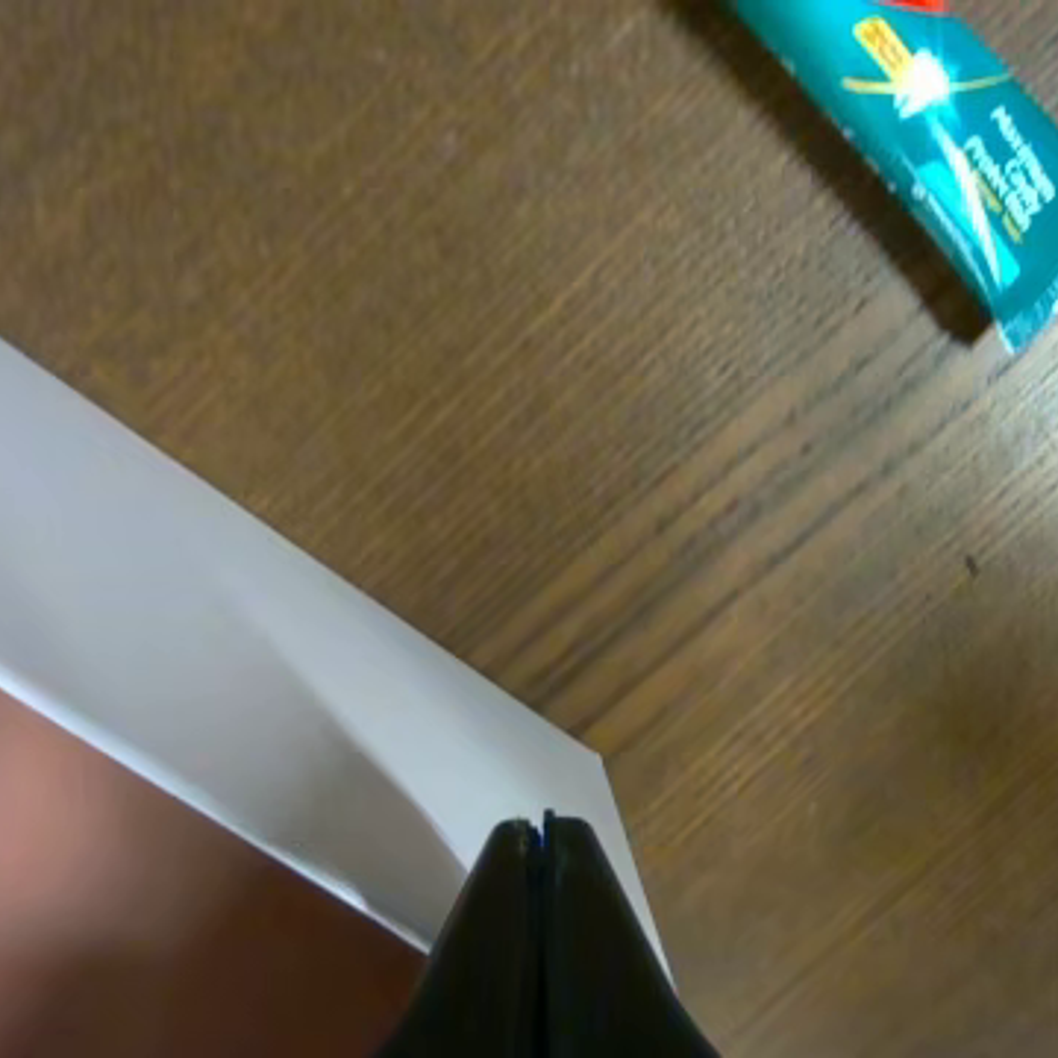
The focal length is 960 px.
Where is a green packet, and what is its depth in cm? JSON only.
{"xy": [1024, 210], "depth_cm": 16.4}
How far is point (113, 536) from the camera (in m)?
0.128
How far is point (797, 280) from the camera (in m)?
0.175
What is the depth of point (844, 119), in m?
0.158
